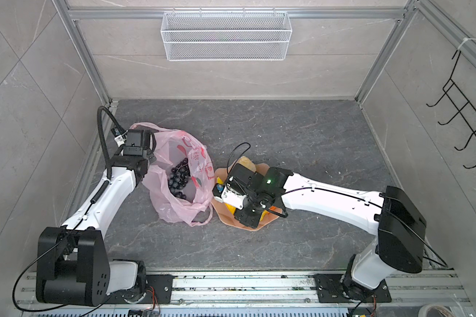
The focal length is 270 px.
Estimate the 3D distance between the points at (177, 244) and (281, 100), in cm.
75.3
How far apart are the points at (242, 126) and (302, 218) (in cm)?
43.1
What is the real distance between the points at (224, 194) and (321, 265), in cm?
37.5
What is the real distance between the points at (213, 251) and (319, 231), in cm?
34.6
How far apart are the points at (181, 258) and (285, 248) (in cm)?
32.1
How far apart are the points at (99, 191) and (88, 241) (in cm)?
10.9
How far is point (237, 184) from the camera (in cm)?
62.9
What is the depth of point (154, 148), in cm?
73.7
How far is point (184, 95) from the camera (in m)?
1.267
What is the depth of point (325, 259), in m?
0.803
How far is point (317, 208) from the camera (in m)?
0.522
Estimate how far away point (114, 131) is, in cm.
75.8
